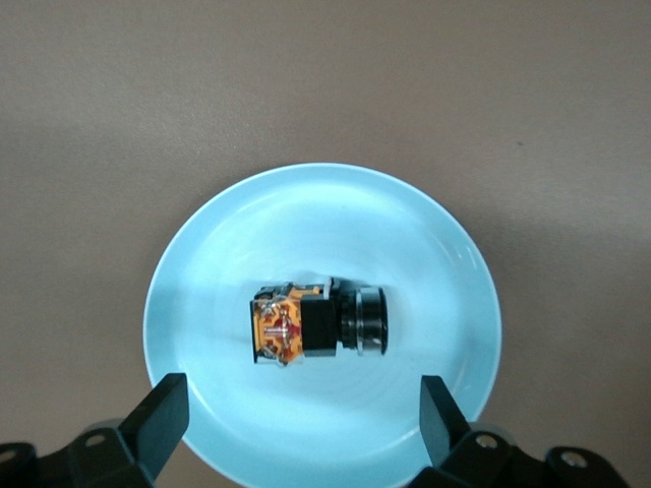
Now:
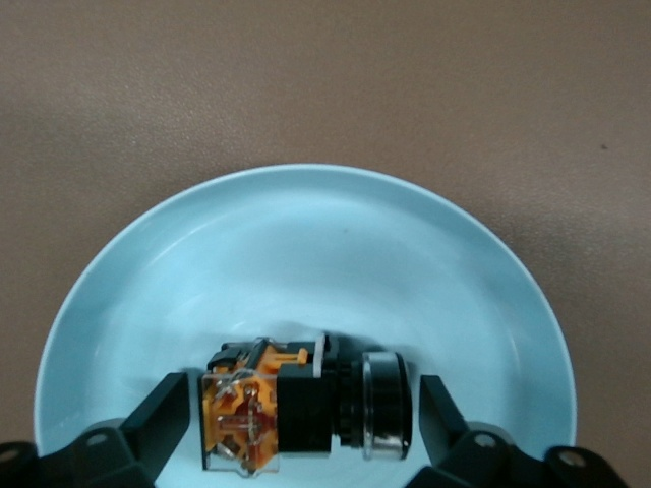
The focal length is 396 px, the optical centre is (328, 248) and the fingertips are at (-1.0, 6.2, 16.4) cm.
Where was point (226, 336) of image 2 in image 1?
[263, 282]
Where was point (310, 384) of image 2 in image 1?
[322, 304]
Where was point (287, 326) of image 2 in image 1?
[305, 274]
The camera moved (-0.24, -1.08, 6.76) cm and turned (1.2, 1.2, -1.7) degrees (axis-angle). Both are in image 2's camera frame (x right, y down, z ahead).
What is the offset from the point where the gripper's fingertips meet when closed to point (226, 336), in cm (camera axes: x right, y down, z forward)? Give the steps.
Same point in image 1: (263, 282)
Lens distortion: small
With the camera's turn undone = (263, 282) rotated by (-1.2, -1.2, 1.7) degrees = (253, 288)
Shift in y = 288 - 336 = -48 px
Pixels from centre = 288 - 248 = 40 px
Depth = (focal length · move down - pixels from centre · move ahead) / shift = (396 · (-1.08) - 40 · 6.76) / (-48) = (-427.68 - 270.4) / (-48) = -698.08 / (-48) = 14.5 cm
Right of the camera = (x - centre x) · depth / focal length = (226 - 328) · 14.5 / 396 = -3.7 cm
Down from the camera = (y - centre y) · depth / focal length = (336 - 248) · 14.5 / 396 = 3.2 cm
Offset = (right, down, depth) - fingertips = (-3.7, 3.2, 14.5) - (-1.0, 6.2, 16.4) = (-2.7, -3.0, -1.9) cm
Would the fingertips close on that exact spot? no
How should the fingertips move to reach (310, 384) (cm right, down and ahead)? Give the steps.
Same point in image 1: (322, 304)
Lens distortion: small
With the camera's turn undone = (322, 304) rotated by (-1.2, -1.2, 1.7) degrees = (312, 312)
Shift in y = 312 - 384 = -72 px
Pixels from centre = 312 - 248 = 64 px
Depth = (focal length · move down - pixels from centre · move ahead) / shift = (396 · (-1.08) - 64 · 6.76) / (-72) = (-427.68 - 432.64) / (-72) = -860.32 / (-72) = 11.9 cm
Right of the camera = (x - centre x) · depth / focal length = (310 - 328) · 11.9 / 396 = -0.5 cm
Down from the camera = (y - centre y) · depth / focal length = (384 - 248) · 11.9 / 396 = 4.1 cm
Offset = (right, down, depth) - fingertips = (-0.5, 4.1, 11.9) - (-1.0, 6.2, 16.4) = (0.5, -2.1, -4.5) cm
Would the fingertips close on that exact spot? no
